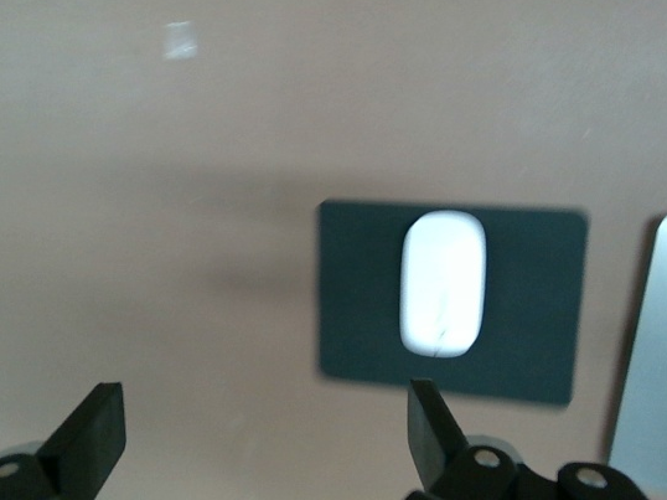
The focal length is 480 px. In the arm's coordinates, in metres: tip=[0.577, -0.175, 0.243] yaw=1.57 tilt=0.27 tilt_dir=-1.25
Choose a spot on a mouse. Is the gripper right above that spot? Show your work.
Mouse: at (441, 277)
Spot straight below the gripper: (362, 232)
Offset right in the image ≈ 0.064 m
Offset up in the image ≈ -0.034 m
Image right, in the arm's axes = (cos(yaw), sin(yaw)) = (cos(1.57), sin(1.57)) = (0.001, 1.000)
Image up, in the arm's axes = (-sin(yaw), cos(yaw)) = (-1.000, 0.001)
Move = offset right * image right + offset up * image up = 0.064 * (0.001, 1.000) + (-0.034) * (-1.000, 0.001) = (0.034, 0.064) m
New position = tip + move = (0.577, -0.175) + (0.034, 0.064) = (0.611, -0.111) m
Length of the move = sqrt(0.034^2 + 0.064^2) = 0.072 m
Lined up (within 0.02 m)? 0.072 >= 0.02, so no
